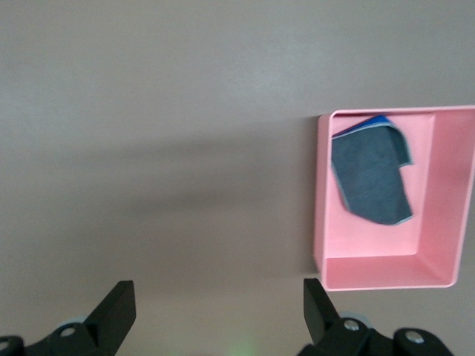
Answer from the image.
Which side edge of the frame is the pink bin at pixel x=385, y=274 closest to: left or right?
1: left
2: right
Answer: 2
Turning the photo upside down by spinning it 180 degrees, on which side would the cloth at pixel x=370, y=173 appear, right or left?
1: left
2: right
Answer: 1
